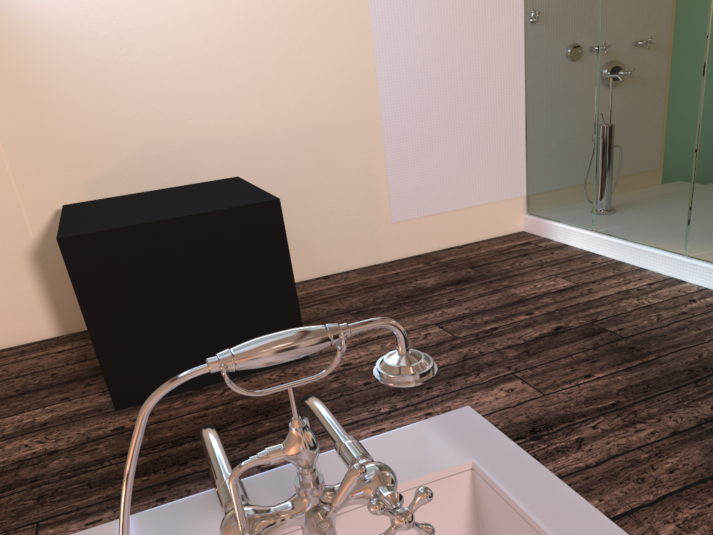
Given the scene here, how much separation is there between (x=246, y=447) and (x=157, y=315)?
27.1 inches

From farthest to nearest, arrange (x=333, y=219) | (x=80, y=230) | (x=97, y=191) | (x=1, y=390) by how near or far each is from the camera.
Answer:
1. (x=333, y=219)
2. (x=97, y=191)
3. (x=1, y=390)
4. (x=80, y=230)

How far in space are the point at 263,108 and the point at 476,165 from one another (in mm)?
1506

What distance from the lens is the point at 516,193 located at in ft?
14.4

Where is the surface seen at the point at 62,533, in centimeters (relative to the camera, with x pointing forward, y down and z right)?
(194, 76, -93)

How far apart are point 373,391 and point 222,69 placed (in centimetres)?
201

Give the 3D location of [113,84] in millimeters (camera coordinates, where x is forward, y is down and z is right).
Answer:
(3202, -1077, -1263)

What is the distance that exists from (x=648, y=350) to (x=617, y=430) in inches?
25.6

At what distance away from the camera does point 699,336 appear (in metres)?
2.70

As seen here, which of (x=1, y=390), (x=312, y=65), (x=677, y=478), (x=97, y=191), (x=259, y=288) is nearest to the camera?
(x=677, y=478)

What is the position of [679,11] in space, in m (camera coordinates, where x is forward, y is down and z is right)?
(2.97, -1.35, 1.56)

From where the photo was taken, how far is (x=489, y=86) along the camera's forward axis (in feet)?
13.3

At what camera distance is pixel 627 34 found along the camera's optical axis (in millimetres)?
3282

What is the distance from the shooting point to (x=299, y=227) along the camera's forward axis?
12.6 ft

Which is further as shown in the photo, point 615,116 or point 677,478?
point 615,116

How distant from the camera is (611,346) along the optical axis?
2.69 m

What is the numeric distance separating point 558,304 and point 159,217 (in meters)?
1.99

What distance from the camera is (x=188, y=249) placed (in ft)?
8.19

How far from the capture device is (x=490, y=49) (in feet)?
13.0

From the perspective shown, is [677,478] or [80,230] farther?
[80,230]

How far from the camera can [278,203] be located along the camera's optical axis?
2578 millimetres

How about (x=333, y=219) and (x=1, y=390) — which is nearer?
(x=1, y=390)

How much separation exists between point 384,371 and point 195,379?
2.18m
